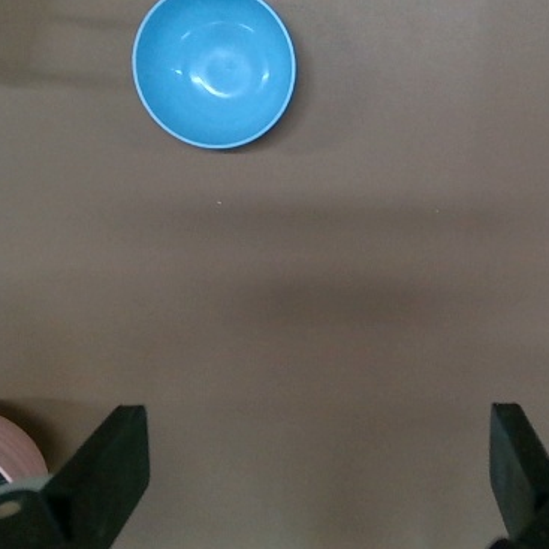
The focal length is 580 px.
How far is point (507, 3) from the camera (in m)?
0.520
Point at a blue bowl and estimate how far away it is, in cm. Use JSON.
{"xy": [214, 62], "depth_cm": 51.7}
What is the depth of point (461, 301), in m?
0.570
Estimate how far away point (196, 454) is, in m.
0.600
